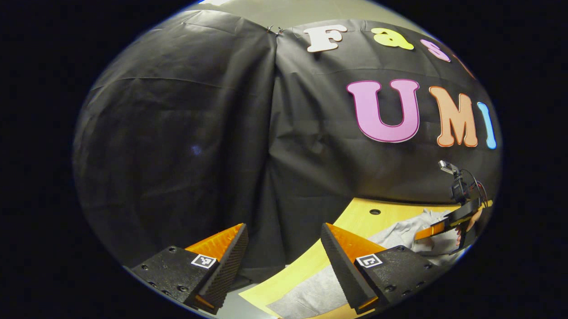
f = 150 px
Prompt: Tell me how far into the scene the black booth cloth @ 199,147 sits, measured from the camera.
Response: 40.2cm from the camera.

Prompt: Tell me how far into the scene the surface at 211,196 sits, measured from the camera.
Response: 46.3cm from the camera.

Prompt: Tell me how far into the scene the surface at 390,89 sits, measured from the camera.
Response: 42.8cm from the camera.

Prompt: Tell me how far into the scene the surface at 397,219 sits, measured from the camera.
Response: 38.8cm from the camera.

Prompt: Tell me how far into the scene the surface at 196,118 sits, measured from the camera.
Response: 37.6cm from the camera.

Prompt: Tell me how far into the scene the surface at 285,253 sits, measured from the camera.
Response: 81.1cm from the camera.

